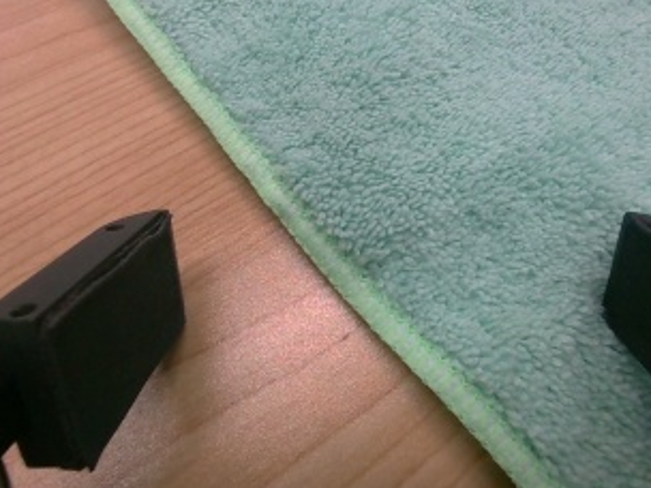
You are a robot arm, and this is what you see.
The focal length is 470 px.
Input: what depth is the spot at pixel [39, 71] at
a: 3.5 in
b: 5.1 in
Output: b
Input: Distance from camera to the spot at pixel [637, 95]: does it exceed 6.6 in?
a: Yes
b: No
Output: b
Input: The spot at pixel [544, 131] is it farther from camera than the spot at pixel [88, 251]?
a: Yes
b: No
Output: a
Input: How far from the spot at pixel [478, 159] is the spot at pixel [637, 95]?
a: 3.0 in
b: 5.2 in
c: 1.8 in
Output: c
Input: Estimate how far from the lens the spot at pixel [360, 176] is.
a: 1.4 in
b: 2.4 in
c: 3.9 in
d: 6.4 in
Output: c
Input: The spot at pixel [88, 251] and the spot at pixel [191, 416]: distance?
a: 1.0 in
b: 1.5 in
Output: b
